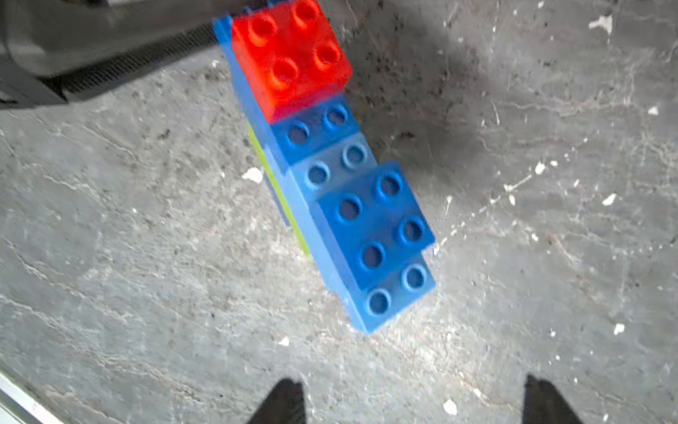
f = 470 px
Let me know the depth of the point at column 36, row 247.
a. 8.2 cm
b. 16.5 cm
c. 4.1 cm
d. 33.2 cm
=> d. 33.2 cm
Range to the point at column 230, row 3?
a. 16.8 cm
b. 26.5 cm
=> a. 16.8 cm
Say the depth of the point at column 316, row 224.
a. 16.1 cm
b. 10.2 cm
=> a. 16.1 cm
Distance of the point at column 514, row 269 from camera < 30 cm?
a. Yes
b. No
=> a. Yes
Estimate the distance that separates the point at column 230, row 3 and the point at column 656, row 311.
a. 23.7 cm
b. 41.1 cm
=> a. 23.7 cm
